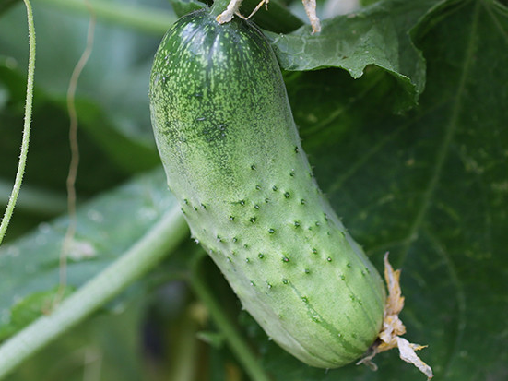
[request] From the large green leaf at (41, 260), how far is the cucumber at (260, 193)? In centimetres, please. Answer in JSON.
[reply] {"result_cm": 14.9}
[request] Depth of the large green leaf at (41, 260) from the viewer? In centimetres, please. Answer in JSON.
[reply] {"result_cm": 42.8}
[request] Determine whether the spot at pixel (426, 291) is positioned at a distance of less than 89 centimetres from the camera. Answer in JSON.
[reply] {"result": true}
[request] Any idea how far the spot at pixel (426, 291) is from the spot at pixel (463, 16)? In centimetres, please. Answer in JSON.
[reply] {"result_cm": 8.5}
